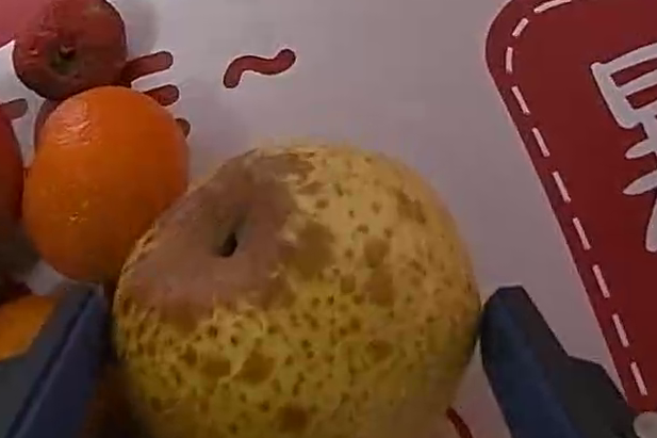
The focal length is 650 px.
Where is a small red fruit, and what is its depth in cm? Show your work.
Location: (70, 47)
Endpoints: (36, 92), (113, 8)
Size in pixels = sqrt((113 - 36)^2 + (92 - 8)^2) = 114 px
True size ≈ 3.1 cm
Depth = focal length * true size / size in pixels = 650 * 3.1 / 114 = 17.7 cm
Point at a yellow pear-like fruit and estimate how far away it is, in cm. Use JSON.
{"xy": [301, 306], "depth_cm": 9.4}
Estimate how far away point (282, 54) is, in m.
0.18
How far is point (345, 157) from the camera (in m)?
0.11
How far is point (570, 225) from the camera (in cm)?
15.1
